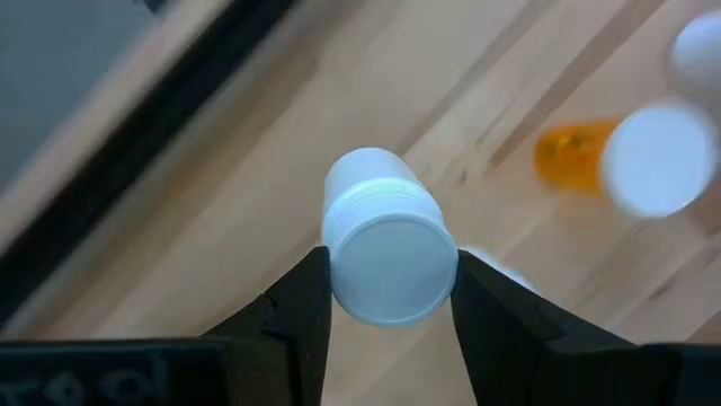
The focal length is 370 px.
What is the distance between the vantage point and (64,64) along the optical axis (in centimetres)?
18.4

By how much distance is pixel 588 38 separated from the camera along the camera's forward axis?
0.666ft

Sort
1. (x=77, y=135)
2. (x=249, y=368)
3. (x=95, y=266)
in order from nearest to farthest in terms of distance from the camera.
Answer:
(x=249, y=368)
(x=77, y=135)
(x=95, y=266)

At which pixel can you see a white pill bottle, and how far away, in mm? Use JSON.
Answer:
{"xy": [383, 244], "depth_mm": 93}

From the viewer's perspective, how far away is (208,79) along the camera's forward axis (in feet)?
0.597

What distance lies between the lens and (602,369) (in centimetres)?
4.9

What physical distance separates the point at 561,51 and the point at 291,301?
21.0cm

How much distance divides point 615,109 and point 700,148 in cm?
7.1

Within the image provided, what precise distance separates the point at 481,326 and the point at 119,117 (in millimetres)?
186

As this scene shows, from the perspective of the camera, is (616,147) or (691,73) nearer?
(616,147)

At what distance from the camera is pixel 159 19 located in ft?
0.587

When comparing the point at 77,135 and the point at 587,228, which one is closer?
the point at 77,135

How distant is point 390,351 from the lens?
0.735 feet

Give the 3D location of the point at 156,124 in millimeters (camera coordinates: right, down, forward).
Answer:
(-104, -41, 181)

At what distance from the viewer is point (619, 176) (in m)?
0.148

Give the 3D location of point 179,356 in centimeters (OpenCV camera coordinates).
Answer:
(-1.7, 1.4, 3.4)

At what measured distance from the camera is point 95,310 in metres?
0.205

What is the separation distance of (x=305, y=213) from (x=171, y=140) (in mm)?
81
